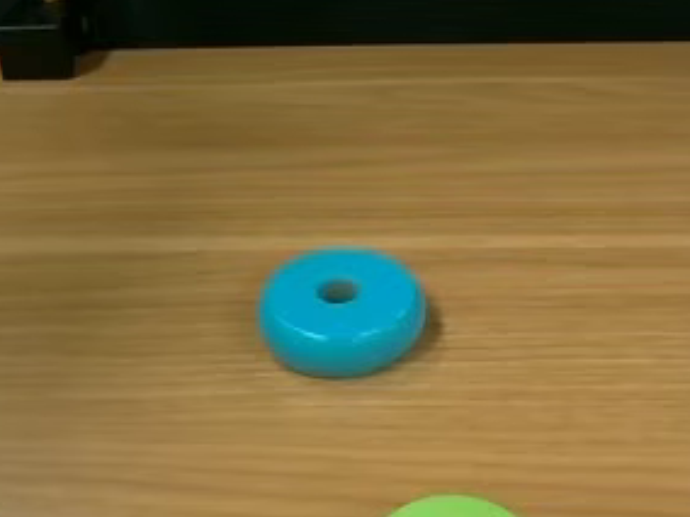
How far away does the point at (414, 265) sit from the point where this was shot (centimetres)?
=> about 40.4 cm
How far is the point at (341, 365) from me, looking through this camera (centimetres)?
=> about 33.9 cm
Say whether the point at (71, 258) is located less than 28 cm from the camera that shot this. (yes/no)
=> no
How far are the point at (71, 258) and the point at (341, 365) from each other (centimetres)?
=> about 14.8 cm
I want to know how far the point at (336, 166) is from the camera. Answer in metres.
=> about 0.479 m
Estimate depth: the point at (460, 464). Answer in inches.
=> about 12.2 in
